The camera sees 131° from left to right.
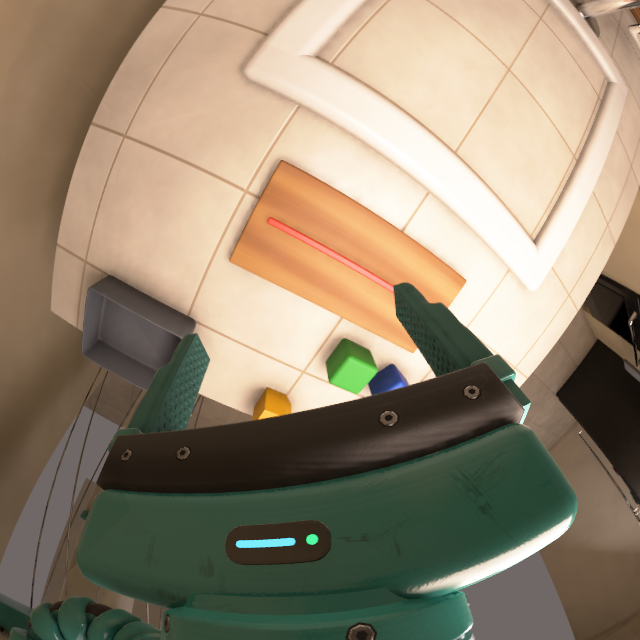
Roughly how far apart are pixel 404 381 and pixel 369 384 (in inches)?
2.05

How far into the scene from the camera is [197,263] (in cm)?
31.5

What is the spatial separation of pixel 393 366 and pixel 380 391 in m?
0.044

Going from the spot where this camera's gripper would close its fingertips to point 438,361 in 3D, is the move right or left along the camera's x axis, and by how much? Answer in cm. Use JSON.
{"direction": "right", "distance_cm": 5.9}

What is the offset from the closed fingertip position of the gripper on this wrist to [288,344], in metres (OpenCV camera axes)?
(-0.029, 0.031, 0.225)

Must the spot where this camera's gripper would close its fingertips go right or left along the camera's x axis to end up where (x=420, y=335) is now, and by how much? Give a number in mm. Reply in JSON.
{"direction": "right", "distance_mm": 57}

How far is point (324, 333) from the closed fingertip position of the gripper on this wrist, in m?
0.223

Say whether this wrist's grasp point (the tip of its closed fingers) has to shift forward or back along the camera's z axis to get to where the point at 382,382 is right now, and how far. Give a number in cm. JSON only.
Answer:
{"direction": "forward", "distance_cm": 23.2}

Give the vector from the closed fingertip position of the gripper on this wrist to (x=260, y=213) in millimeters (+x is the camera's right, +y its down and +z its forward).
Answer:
(-51, -118, 133)

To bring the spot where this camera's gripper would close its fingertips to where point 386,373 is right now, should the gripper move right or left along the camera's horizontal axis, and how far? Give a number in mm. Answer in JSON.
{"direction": "right", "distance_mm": 109}

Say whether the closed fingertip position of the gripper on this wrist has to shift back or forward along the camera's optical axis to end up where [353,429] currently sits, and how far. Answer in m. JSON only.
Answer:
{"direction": "back", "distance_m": 0.095}

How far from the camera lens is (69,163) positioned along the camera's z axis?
40.8 cm

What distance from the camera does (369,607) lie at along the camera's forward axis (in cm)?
2.4

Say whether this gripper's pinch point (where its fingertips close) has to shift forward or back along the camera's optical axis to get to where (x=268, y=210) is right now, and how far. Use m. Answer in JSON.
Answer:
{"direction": "forward", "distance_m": 0.132}

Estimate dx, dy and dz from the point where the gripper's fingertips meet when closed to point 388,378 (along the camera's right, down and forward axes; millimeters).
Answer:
(110, 80, 230)

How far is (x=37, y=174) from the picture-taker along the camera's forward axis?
1.056 feet

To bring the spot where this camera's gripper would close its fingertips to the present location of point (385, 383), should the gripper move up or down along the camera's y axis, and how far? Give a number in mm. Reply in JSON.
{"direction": "down", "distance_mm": 86}

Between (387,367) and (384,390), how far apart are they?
4.1cm

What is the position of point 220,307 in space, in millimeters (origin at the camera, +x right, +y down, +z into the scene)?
(-127, -16, 344)

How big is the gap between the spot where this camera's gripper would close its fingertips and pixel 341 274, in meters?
0.185
